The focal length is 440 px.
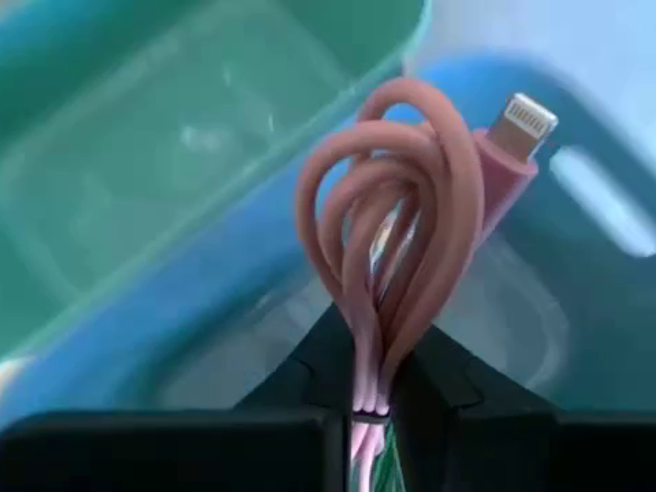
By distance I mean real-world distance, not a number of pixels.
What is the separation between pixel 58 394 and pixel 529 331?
239 mm

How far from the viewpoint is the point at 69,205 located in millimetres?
282

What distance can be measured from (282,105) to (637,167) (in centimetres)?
20.2

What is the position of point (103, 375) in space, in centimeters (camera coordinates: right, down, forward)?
(-10.1, 5.8, 19.9)

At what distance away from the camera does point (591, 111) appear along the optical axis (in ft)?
0.554

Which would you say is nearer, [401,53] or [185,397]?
[401,53]

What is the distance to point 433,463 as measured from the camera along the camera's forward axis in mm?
69

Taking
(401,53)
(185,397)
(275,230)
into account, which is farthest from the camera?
(185,397)

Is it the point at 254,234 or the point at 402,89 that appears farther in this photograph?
the point at 254,234

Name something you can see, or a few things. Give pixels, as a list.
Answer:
- folded pink cable (375, 253)

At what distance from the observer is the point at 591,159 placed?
0.604 feet

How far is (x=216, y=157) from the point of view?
0.286 meters

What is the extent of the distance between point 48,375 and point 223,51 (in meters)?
0.230

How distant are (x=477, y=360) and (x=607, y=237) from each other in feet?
0.554

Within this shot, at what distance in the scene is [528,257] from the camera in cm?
25.7

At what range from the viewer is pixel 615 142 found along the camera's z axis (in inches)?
6.69

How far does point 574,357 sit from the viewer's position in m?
0.248

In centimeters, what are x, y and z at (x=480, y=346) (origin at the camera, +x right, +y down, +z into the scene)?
(8.8, 5.8, 25.8)
